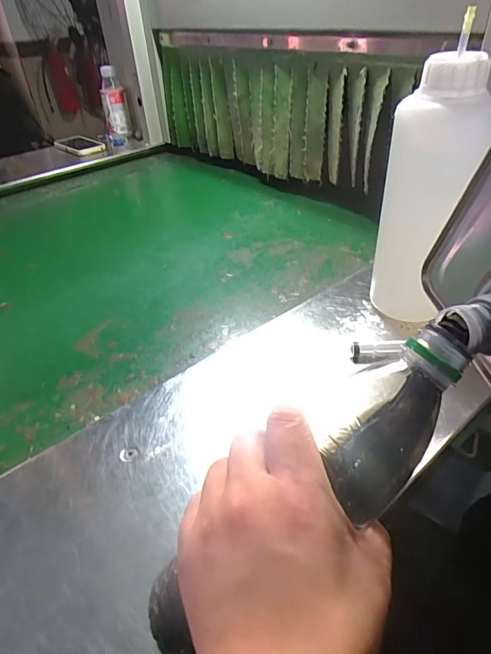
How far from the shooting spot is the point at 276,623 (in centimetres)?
16.2

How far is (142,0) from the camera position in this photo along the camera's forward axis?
3.474 ft

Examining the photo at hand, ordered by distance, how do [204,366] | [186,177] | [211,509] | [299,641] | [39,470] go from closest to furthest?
[299,641] < [211,509] < [39,470] < [204,366] < [186,177]

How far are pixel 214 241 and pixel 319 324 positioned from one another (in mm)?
329

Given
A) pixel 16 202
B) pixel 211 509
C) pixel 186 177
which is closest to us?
pixel 211 509

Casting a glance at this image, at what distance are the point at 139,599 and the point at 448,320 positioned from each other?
10.37 inches

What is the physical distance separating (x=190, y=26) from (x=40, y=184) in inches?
19.51

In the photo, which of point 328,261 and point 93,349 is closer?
point 93,349

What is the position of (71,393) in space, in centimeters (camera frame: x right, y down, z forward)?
(-19.7, 7.5, 48.6)

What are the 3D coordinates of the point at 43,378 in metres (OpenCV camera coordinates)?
(-0.240, 0.061, 0.511)

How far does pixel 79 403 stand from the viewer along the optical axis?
0.474 metres

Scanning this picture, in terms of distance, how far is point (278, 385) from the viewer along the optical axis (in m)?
0.451

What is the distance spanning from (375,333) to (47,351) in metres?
0.411

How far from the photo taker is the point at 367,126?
0.731 m

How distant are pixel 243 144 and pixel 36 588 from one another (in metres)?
0.961

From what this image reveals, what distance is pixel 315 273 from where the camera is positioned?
671 millimetres

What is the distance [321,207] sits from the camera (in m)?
0.862

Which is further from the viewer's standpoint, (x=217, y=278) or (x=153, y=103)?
(x=153, y=103)

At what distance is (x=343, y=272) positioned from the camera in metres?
0.666

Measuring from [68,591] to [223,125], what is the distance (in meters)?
0.993

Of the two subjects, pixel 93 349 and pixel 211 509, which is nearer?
pixel 211 509

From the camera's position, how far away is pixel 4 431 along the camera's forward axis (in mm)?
444

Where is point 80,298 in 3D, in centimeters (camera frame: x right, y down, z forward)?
(-25.1, -4.3, 65.2)
